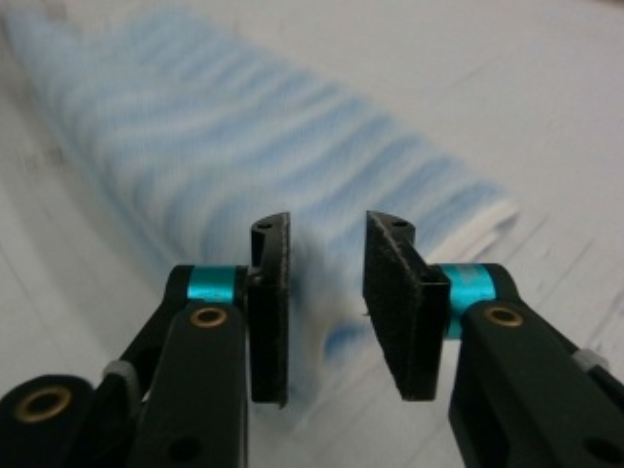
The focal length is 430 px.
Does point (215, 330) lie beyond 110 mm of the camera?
no
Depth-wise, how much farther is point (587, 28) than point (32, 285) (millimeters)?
167
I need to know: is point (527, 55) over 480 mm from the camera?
no
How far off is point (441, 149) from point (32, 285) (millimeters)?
202
